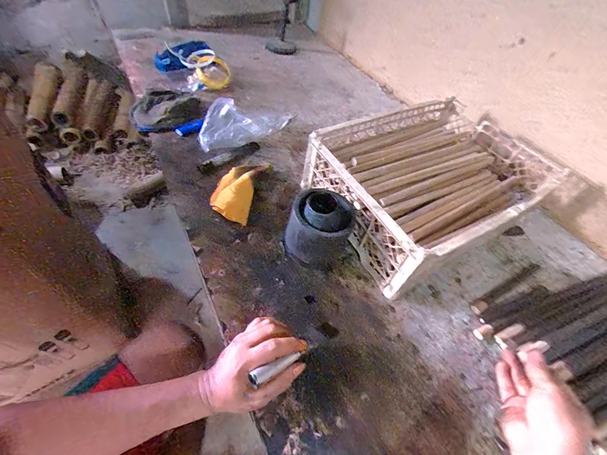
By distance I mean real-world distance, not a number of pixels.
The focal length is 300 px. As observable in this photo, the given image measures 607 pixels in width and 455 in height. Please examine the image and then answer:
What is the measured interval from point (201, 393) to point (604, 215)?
0.78 m

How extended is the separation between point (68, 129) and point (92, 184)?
0.734 feet

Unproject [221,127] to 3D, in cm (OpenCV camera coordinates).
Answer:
(-18.3, -22.2, 66.7)

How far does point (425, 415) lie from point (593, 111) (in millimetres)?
629

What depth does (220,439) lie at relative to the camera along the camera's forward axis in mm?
759

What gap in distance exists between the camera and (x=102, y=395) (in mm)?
356

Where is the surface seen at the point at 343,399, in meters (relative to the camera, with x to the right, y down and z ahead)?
(0.053, 0.232, 0.404)

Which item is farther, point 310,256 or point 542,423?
point 310,256

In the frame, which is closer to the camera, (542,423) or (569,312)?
(542,423)

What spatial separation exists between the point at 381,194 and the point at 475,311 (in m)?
0.25

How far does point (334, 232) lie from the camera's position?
48.0cm

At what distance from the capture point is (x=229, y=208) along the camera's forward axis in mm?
537

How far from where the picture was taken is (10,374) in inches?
24.94

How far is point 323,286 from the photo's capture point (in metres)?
0.50

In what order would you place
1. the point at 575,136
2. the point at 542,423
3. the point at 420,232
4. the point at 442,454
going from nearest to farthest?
the point at 542,423
the point at 442,454
the point at 420,232
the point at 575,136

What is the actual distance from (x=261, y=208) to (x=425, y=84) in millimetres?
634

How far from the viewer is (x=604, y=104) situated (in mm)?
549

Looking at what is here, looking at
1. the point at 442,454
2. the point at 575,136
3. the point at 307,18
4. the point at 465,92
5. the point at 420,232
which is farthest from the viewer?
the point at 307,18

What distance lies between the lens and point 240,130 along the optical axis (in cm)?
68.6

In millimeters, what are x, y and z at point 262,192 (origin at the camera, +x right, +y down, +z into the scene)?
(-81, -71, 596)

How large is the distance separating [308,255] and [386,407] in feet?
0.80

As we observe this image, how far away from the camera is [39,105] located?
1.07 meters

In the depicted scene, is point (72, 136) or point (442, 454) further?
point (72, 136)
